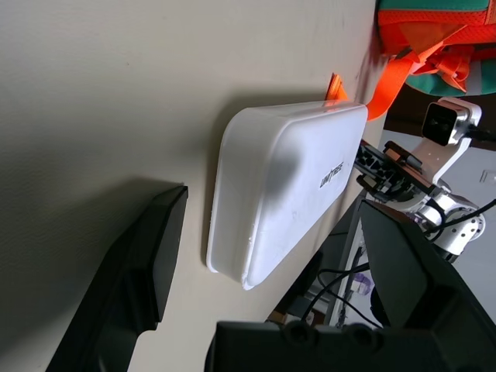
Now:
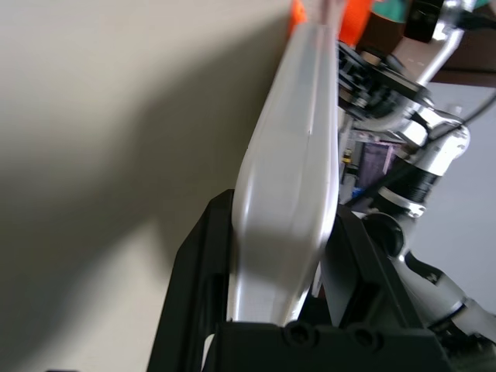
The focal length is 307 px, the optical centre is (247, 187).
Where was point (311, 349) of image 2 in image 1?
on the gripper
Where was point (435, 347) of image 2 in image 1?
on the gripper
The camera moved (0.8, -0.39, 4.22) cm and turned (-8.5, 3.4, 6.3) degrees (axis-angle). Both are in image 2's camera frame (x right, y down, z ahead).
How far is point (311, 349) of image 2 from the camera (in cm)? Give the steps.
In image 1: it moves with the camera, so can't triangulate
Depth by eye ≈ 5.9 cm
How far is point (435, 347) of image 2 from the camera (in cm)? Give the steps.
In image 1: it moves with the camera, so can't triangulate
Depth by eye ≈ 6.0 cm
